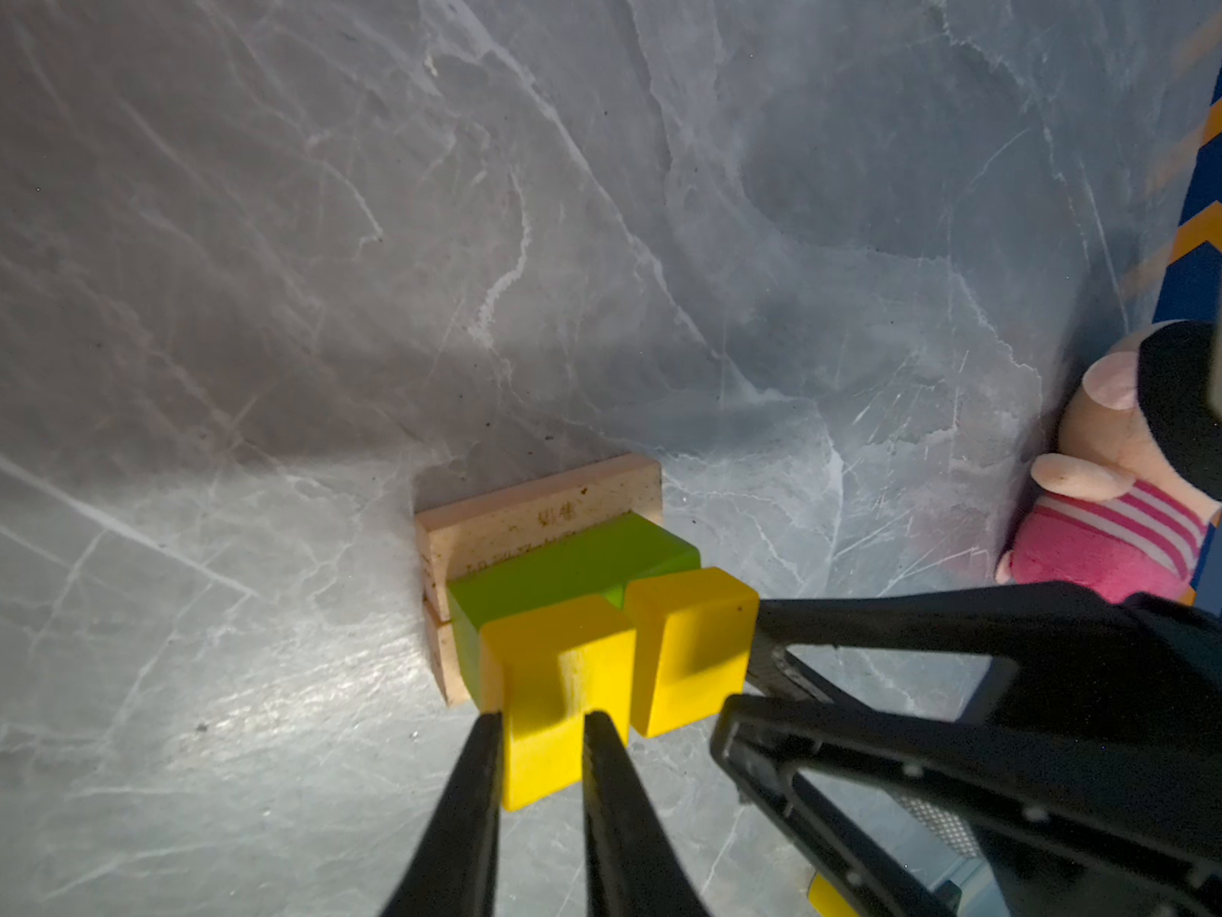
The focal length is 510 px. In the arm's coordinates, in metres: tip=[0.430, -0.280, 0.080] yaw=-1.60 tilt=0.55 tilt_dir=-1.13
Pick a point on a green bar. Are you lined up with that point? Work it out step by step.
Green bar: pixel (560, 567)
Spot straight below the gripper: (529, 731)
Gap right in the picture ≈ 0.026 m
Gap up in the picture ≈ 0.013 m
Picture right, in the arm's axes = (cos(yaw), sin(yaw)) = (cos(-1.60), sin(-1.60)) = (-0.029, -1.000)
Picture up, in the arm's axes = (-sin(yaw), cos(yaw)) = (1.000, -0.029)
Move = gap right * picture right + gap up * picture up = 0.026 * (-0.029, -1.000) + 0.013 * (1.000, -0.029) = (0.012, -0.026) m
Target = tip + move = (0.430, -0.280) + (0.012, -0.026) = (0.442, -0.306) m
Length of the move = sqrt(0.012^2 + (-0.026)^2) = 0.029 m
Lined up (within 0.02 m)? 0.029 >= 0.02, so no
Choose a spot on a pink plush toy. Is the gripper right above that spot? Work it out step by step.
Pink plush toy: pixel (1114, 475)
Spot straight below the gripper: (529, 731)
Gap right in the picture ≈ 0.392 m
Gap up in the picture ≈ -0.009 m, ignoring height (the point only appears above the landing spot because of the viewpoint)
Picture right, in the arm's axes = (cos(yaw), sin(yaw)) = (cos(-1.60), sin(-1.60)) = (-0.029, -1.000)
Picture up, in the arm's axes = (-sin(yaw), cos(yaw)) = (1.000, -0.029)
Move = gap right * picture right + gap up * picture up = 0.392 * (-0.029, -1.000) + (-0.009) * (1.000, -0.029) = (-0.020, -0.392) m
Target = tip + move = (0.430, -0.280) + (-0.020, -0.392) = (0.410, -0.672) m
Length of the move = sqrt((-0.020)^2 + (-0.392)^2) = 0.393 m
Lined up (within 0.02 m)? 0.393 >= 0.02, so no
